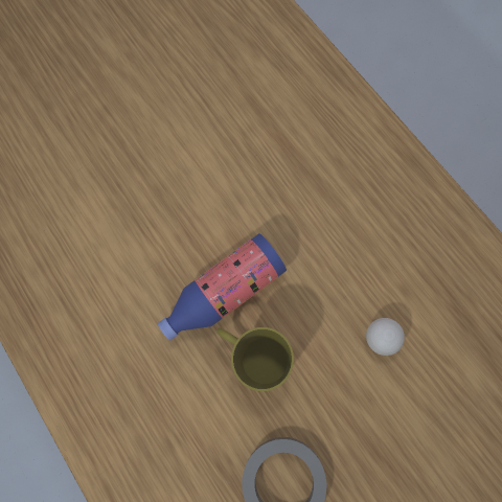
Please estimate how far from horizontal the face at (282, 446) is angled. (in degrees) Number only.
0
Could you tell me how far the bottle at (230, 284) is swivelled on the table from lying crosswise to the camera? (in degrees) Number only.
36
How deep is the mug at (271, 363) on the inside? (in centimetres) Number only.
8.8
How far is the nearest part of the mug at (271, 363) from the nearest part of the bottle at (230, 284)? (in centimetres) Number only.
1.3
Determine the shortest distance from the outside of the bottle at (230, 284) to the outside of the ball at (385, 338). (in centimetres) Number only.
13.7
